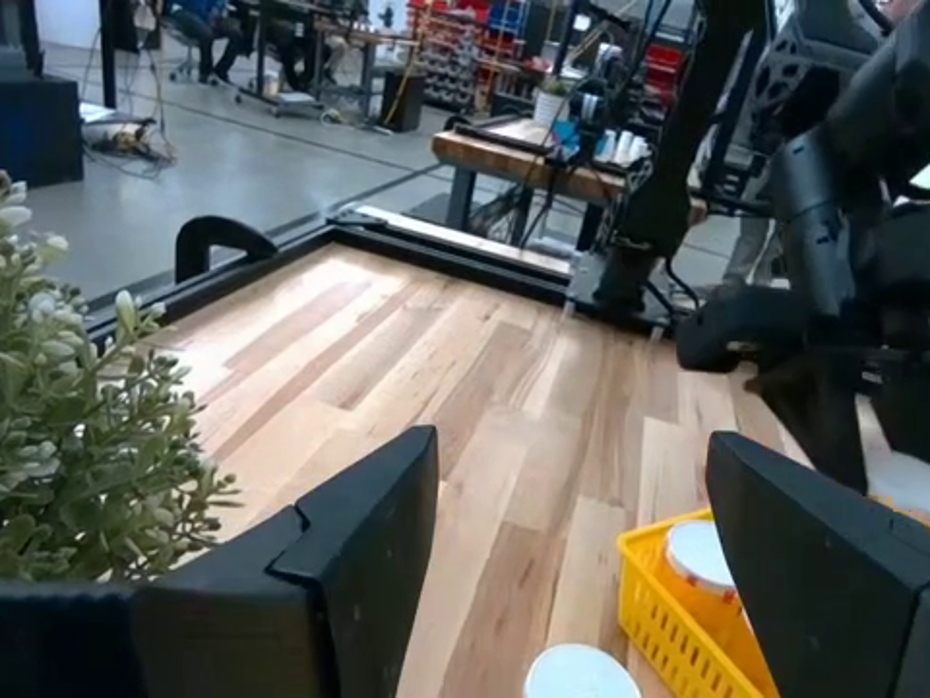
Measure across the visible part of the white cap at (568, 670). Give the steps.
Actual span ≈ 3.9 cm
Edge pixels: (529, 670), (626, 670)
Span in pixels = 626 - 529 = 97 px
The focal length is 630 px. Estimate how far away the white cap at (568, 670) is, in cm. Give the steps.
Depth = focal length * actual span / span in pixels = 630 * 3.9 / 97 = 25.3 cm
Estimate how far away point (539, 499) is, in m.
0.429
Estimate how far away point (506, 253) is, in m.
0.845
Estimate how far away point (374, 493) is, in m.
0.078
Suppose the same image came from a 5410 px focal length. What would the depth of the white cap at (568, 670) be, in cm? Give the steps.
Depth = focal length * actual span / span in pixels = 5410 * 3.9 / 97 = 217.5 cm
